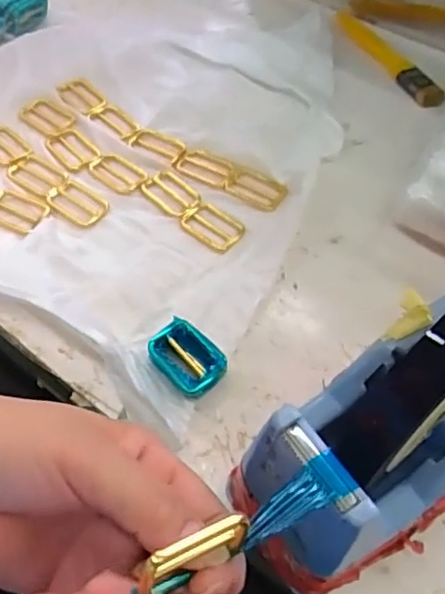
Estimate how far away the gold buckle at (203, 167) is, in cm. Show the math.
Edges: (180, 157), (229, 179)
Real span ≈ 4.3 cm
Span in pixels = √((229 - 180)² + (179 - 157)²) = 54 px
Focal length ≈ 590 px
Distance from the camera = focal length × real span / span in pixels = 590 × 4.3 / 54 = 47.0 cm
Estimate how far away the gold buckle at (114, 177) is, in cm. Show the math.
Edges: (94, 160), (140, 187)
Real span ≈ 4.2 cm
Span in pixels = √((140 - 94)² + (187 - 160)²) = 53 px
Distance from the camera = focal length × real span / span in pixels = 590 × 4.2 / 53 = 46.8 cm
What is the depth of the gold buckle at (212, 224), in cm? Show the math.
Edges: (186, 210), (237, 243)
Real span ≈ 4.4 cm
Span in pixels = √((237 - 186)² + (243 - 210)²) = 61 px
Distance from the camera = focal length × real span / span in pixels = 590 × 4.4 / 61 = 42.6 cm
